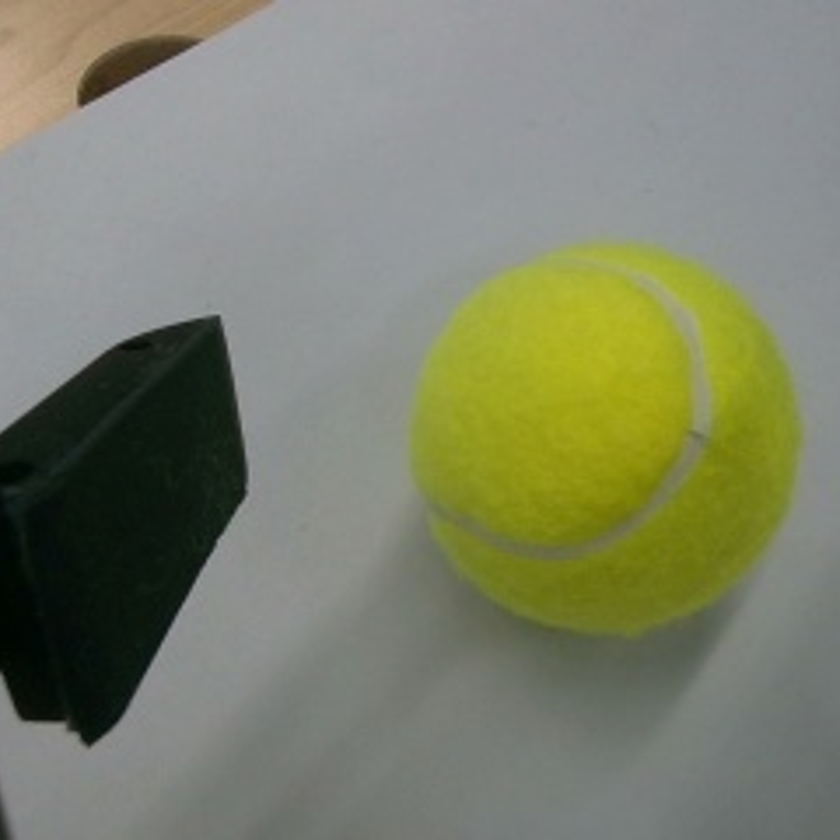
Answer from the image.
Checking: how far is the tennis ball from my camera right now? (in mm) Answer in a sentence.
Seen from the camera, the tennis ball lies at a depth of 102 millimeters.
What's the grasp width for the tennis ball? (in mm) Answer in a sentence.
The width across the tennis ball works out to 59 millimeters.
